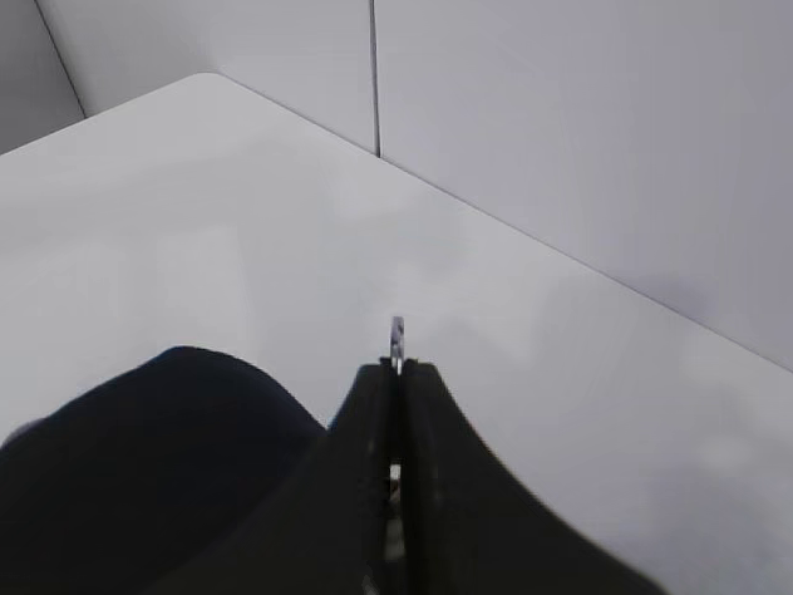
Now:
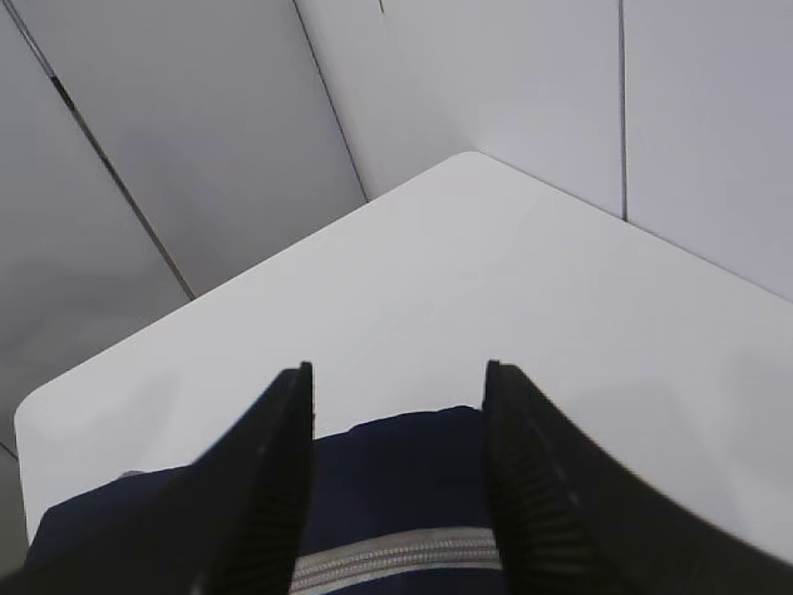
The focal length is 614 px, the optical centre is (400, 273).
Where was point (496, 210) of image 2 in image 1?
[235, 139]
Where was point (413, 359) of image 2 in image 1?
[114, 314]
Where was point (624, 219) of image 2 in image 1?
[376, 153]
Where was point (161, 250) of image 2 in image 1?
out of view
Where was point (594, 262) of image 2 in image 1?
[342, 200]
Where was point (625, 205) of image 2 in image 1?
[378, 140]
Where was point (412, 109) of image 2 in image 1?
[136, 17]
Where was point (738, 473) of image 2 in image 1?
[482, 419]
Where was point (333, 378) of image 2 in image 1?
out of view
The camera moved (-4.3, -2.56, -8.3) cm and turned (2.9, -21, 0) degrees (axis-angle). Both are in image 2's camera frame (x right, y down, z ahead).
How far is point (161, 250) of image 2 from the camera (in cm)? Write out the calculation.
In image 1: out of view, so can't triangulate
Depth by eye ≈ 108.6 cm
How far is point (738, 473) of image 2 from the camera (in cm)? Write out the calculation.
In image 1: (482, 419)
Lens distortion: small
Corrected for the turn = (482, 419) rotated by (-2.9, 21, 0) degrees = (738, 474)
Disparity in y = 474 - 473 = 1 px, too small to triangulate
Depth by eye ≈ 40.5 cm
